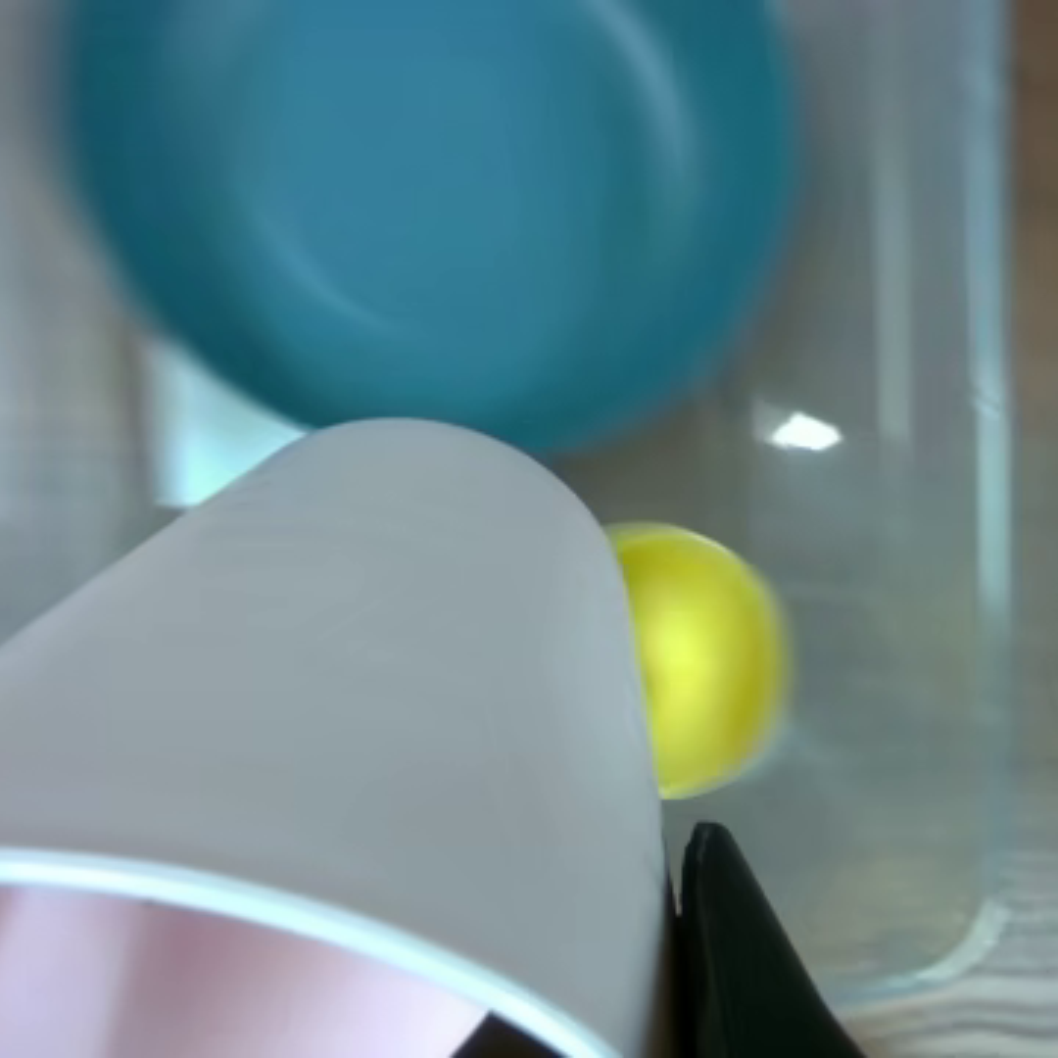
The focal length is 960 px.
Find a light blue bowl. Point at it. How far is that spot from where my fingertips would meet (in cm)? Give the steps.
Where the fingertips would meet: at (662, 868), depth: about 9.5 cm
Light blue bowl: at (439, 195), depth: about 31.6 cm
Forward = object depth - fingertip depth = 31.6 - 9.5 = 22.1 cm
Right of the fingertips: about -7.6 cm
Down from the fingertips: about -14.5 cm
Distance = sqrt(forward^2 + right^2 + down^2) = sqrt(22.1^2 + (-7.6)^2 + (-14.5)^2) = 27.5 cm
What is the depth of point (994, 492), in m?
0.397
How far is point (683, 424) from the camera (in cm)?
36.4
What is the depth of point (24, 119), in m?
0.307
